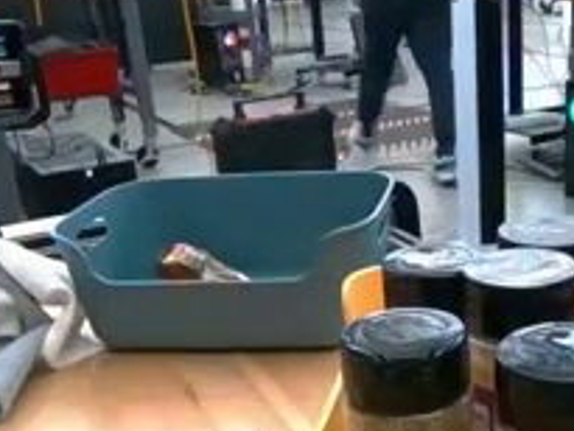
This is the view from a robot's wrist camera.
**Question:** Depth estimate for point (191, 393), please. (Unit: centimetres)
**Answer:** 49.7 centimetres

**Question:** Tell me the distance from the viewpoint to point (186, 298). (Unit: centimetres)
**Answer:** 55.5 centimetres

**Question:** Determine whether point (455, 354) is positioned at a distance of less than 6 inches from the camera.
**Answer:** no

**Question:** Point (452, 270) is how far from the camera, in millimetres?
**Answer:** 339 millimetres

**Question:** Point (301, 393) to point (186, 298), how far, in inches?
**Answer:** 4.2 inches

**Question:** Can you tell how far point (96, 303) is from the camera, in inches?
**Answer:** 22.4 inches

